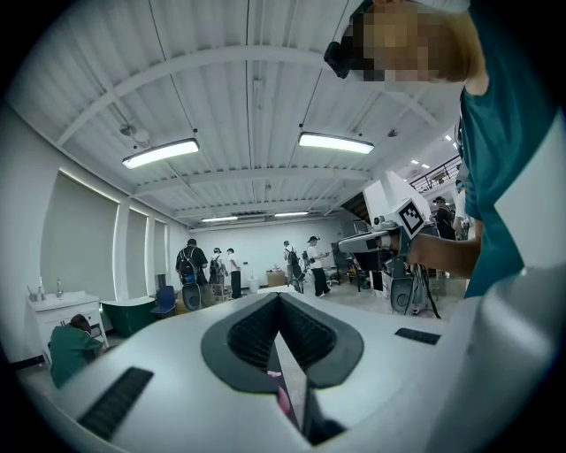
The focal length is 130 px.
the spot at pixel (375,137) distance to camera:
185.9cm
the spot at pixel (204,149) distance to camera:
176.3cm
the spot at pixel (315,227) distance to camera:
521.1cm
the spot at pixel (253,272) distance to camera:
472.9cm
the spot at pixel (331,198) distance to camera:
460.9cm
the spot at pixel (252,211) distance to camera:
458.0cm
